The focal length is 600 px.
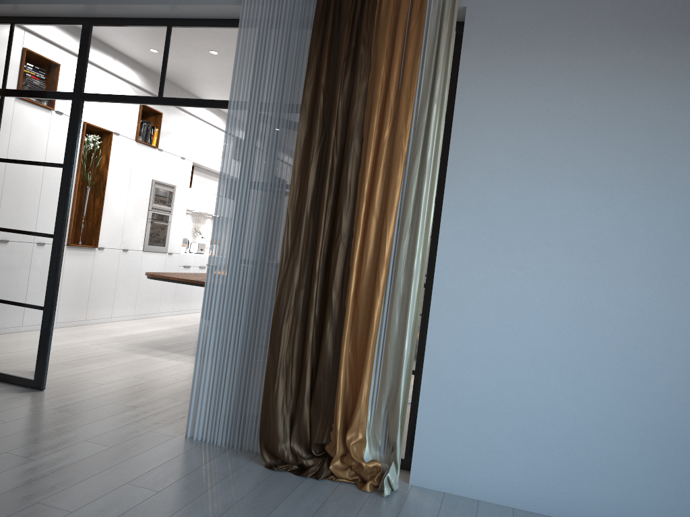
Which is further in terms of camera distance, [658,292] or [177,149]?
[177,149]

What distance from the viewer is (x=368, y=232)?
3352 millimetres

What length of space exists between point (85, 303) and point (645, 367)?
629cm

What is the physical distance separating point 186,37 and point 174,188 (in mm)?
4944

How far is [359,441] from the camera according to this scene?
3247 millimetres

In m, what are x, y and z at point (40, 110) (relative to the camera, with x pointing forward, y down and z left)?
(4.40, -0.98, 2.24)

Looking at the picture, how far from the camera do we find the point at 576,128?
3186 millimetres

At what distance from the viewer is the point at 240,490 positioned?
295 centimetres

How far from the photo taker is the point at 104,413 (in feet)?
12.8

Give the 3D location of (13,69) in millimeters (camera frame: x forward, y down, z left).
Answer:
(4486, -1307, 2487)

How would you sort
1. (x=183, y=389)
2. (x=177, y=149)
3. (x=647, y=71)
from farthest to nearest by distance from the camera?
(x=177, y=149) → (x=183, y=389) → (x=647, y=71)

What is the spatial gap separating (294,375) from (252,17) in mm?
2193

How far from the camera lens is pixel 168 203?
28.6 feet

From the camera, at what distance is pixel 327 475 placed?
322 cm

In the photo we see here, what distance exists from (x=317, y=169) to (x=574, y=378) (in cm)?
179

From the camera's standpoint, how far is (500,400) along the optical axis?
321cm

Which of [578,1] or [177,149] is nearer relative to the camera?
[578,1]

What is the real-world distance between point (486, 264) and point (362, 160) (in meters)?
0.91

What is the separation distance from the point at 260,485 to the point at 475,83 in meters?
2.44

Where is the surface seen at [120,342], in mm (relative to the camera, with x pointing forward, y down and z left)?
(6445, 1074, 2425)

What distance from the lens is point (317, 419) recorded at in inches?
131

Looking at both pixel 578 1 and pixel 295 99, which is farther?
pixel 295 99

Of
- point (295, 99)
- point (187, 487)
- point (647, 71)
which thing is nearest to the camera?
point (187, 487)
